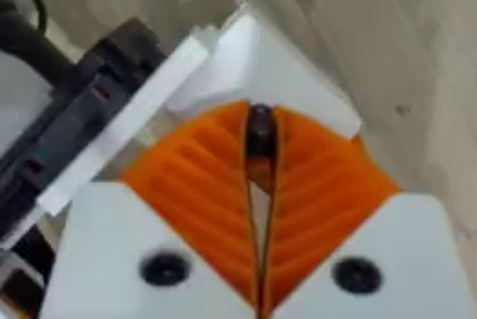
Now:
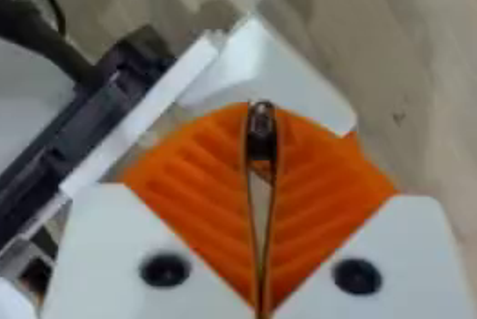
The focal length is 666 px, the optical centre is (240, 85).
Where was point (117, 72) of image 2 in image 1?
[98, 74]
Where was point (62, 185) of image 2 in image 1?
[39, 198]
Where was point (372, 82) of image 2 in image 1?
[375, 73]
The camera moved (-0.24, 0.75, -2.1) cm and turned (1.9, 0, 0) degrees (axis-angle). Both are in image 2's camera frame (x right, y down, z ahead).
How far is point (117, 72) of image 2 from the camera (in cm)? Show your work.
Same point in image 1: (98, 74)
Lens distortion: small
With the camera's turn undone = (98, 74) rotated by (-1.9, 0, 0) degrees = (98, 96)
Parallax in y = 96 − 72 = 24 px
Pixels from centre = 96 − 85 = 11 px
Depth = (focal length × move down − pixels from centre × move ahead) ÷ parallax = (666 × 0.75 − 11 × (-2.1)) ÷ 24 = (499.5 − (-23.1)) ÷ 24 = 522.6 ÷ 24 = 21.8 cm
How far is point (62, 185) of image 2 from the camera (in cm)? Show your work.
Same point in image 1: (39, 198)
Lens distortion: small
With the camera's turn undone = (39, 198) rotated by (-1.9, 0, 0) degrees = (38, 221)
Parallax in y = 221 − 185 = 36 px
Pixels from centre = 221 − 85 = 136 px
Depth = (focal length × move down − pixels from centre × move ahead) ÷ parallax = (666 × 0.75 − 136 × (-2.1)) ÷ 36 = (499.5 − (-285.6)) ÷ 36 = 785.1 ÷ 36 = 21.8 cm
